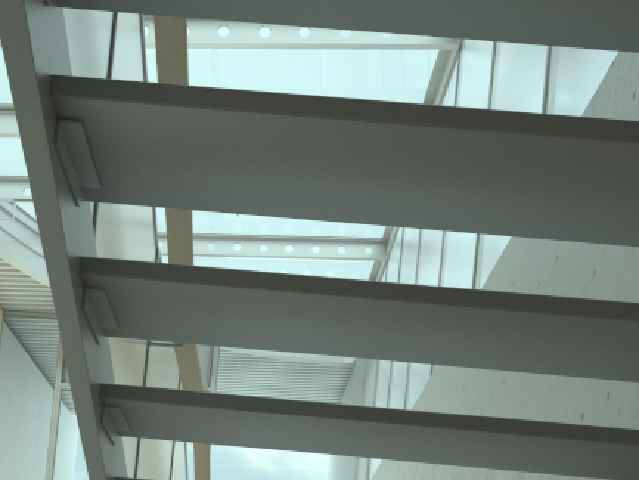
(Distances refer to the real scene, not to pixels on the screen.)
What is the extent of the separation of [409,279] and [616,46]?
969 centimetres

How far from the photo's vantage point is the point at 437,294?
2787 mm

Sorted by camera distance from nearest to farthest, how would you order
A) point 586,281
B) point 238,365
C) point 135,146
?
point 135,146
point 586,281
point 238,365

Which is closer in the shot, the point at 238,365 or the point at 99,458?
the point at 99,458

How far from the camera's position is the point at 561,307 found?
2.79 metres

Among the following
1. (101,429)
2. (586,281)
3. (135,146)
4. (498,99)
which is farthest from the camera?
(498,99)

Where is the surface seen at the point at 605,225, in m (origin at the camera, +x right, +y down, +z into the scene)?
(0.58, -0.02, 2.74)

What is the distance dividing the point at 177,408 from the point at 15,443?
13311 mm

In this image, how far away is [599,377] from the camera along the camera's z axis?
127 inches

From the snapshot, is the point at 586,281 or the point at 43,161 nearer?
the point at 43,161

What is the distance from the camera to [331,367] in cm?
1642

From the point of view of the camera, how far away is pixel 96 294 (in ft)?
9.43

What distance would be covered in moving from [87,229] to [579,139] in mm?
1078

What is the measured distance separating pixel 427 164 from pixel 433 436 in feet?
3.23

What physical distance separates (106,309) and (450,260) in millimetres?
6328

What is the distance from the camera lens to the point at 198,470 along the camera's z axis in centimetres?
631

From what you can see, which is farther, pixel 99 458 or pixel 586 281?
pixel 586 281

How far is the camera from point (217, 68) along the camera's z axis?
11085 millimetres

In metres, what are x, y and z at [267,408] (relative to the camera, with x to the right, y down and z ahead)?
(-0.13, 0.41, 3.18)

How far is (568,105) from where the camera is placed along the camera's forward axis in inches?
228

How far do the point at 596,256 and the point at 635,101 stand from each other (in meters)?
0.52

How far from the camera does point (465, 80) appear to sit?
9.66 meters

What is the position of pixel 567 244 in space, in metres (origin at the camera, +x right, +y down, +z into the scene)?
(0.96, 0.04, 5.20)
